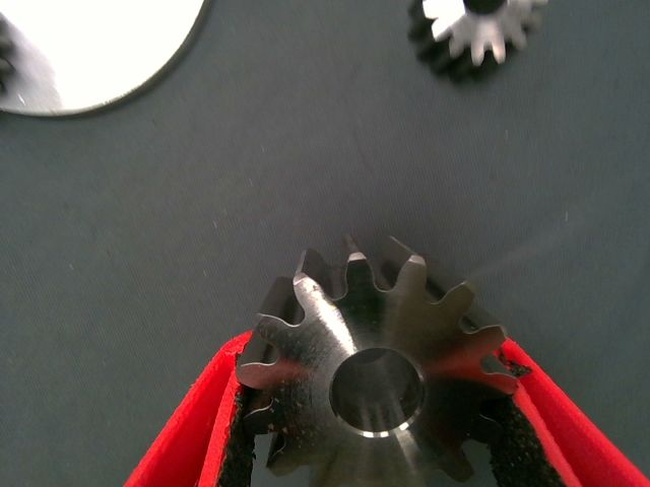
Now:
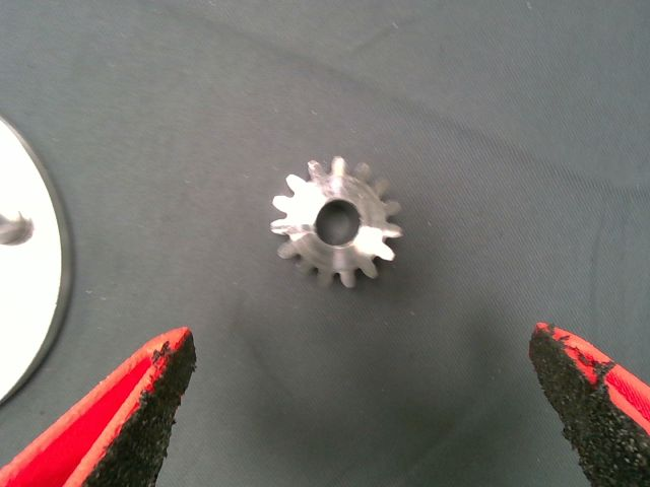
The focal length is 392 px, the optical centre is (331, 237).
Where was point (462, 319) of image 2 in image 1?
[530, 159]
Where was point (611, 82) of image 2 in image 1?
out of view
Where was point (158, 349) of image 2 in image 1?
on the gripper
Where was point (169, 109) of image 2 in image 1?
out of view
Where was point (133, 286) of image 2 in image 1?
[245, 16]
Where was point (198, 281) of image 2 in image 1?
[304, 32]
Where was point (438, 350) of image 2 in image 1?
[498, 181]
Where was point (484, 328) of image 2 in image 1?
[547, 176]
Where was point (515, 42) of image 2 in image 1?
out of view
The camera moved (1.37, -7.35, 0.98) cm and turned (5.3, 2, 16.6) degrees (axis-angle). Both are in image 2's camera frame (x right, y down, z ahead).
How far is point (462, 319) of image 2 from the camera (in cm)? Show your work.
Same point in image 1: (530, 159)
Lens distortion: small
Without the rotation = (530, 159) rotated by (-5.3, -2, -16.6) degrees = (485, 147)
Parallax in y = 147 - 319 = -172 px
Pixels from centre = 147 - 237 = -90 px
Depth = (focal length * move down - pixels from centre * move ahead) / parallax = (392 * (-7.35) - (-90) * 0.98) / (-172) = (-2881.2 - (-88.2)) / (-172) = -2793 / (-172) = 16.2 cm
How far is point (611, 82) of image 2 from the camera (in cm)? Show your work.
Same point in image 1: out of view, so can't triangulate
Depth ~ 16.8 cm
